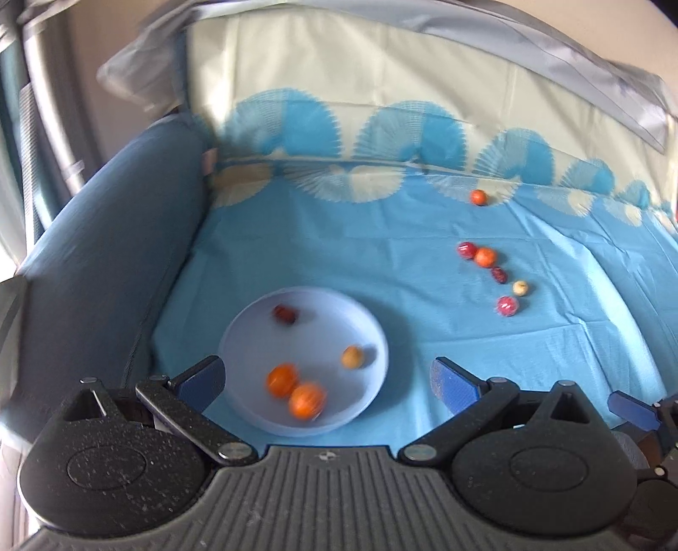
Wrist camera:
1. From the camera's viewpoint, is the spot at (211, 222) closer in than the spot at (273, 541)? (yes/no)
no
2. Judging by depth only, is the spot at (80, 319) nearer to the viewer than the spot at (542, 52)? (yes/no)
yes
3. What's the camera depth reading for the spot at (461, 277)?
I'd say 47.2 cm.
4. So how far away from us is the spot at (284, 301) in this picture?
Depth: 41.1 cm.
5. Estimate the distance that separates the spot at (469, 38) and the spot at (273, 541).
Around 76.8 cm.
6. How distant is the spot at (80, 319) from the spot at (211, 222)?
Somewhere around 35.0 cm.
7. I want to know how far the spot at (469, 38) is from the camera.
Somewhere near 47.0 cm.
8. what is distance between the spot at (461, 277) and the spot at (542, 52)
My estimate is 60.5 cm.
